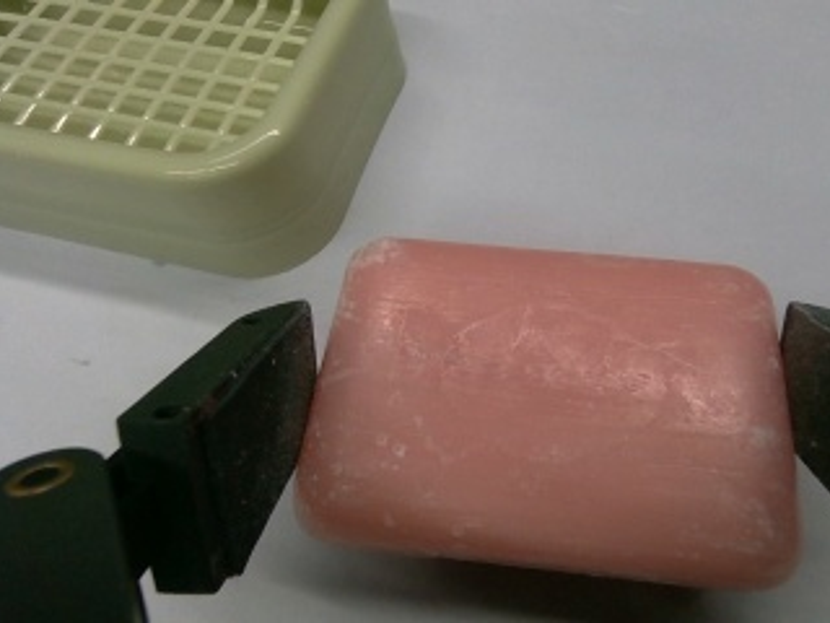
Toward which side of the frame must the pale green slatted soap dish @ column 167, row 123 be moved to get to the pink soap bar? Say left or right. right
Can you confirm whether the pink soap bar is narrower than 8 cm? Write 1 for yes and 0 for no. 1
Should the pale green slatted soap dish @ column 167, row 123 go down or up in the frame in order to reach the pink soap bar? down
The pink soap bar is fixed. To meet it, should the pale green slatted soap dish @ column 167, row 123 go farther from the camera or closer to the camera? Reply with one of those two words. closer
